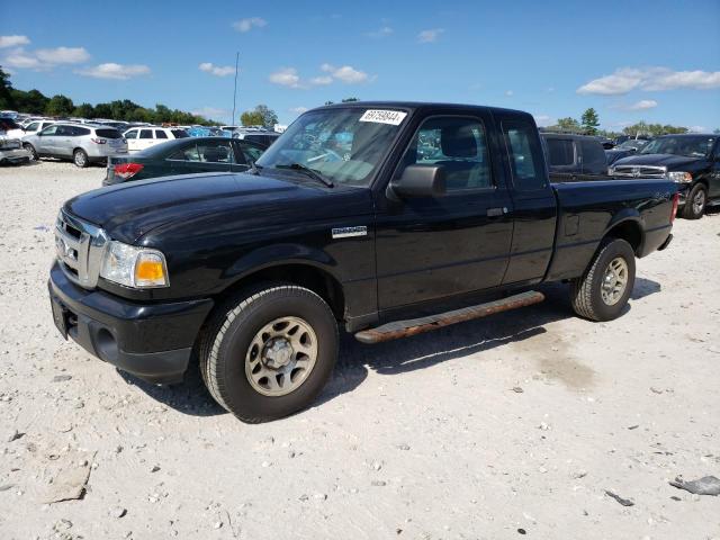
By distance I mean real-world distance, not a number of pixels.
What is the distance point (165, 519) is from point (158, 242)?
52.6 inches

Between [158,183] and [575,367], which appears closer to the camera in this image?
[158,183]

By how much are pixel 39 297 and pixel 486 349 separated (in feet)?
13.9

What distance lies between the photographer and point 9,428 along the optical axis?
3203 millimetres

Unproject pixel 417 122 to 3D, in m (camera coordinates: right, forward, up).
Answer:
(0.40, 3.85, 1.02)

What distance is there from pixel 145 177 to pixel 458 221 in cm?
716

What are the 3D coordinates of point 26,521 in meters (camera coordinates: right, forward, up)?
(-1.51, 2.51, -1.13)

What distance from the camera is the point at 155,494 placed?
108 inches

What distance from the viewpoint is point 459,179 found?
4094mm

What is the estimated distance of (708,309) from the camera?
6.02 metres

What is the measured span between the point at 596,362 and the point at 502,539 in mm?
2483

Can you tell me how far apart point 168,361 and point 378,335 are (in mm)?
1325

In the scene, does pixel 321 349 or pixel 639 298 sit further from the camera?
pixel 639 298

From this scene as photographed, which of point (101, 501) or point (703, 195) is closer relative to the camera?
point (101, 501)

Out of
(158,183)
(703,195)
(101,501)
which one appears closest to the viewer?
(101,501)

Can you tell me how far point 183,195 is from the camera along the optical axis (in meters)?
3.38

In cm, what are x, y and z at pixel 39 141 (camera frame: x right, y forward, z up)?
(-1309, 2273, 527)

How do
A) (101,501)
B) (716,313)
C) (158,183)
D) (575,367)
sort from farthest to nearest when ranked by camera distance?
(716,313) > (575,367) > (158,183) > (101,501)

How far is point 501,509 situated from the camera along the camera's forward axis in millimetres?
2732

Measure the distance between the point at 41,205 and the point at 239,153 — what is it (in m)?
4.16

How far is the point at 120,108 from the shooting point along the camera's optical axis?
7612cm

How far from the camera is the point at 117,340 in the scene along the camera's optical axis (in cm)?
294

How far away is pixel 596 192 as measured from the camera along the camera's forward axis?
5070 millimetres
